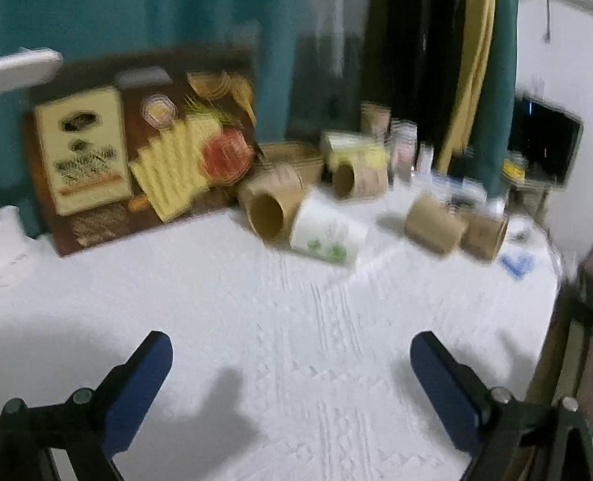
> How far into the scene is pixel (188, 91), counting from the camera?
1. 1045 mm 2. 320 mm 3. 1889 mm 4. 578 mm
2
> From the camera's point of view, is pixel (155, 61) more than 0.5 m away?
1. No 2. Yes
1
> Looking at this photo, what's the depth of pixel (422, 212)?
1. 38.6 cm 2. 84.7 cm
1
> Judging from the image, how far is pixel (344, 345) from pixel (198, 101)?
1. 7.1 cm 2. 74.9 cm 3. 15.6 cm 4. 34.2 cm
4
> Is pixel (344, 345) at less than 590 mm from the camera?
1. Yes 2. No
1
